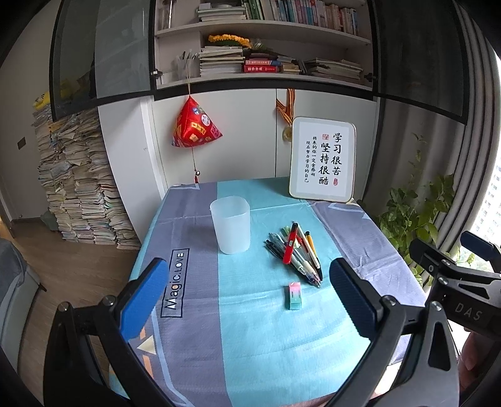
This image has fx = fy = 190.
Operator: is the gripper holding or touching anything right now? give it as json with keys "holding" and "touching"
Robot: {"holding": null, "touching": null}
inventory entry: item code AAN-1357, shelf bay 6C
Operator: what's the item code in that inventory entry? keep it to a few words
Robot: AAN-1357
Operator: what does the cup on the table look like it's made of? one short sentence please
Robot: it looks like it's made of translucent plastic.
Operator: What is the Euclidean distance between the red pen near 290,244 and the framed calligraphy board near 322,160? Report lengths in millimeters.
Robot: about 285 millimeters
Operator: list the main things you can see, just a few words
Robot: cup, pens, eraser, tablecloth, framed board, books, newspaper stack, plant
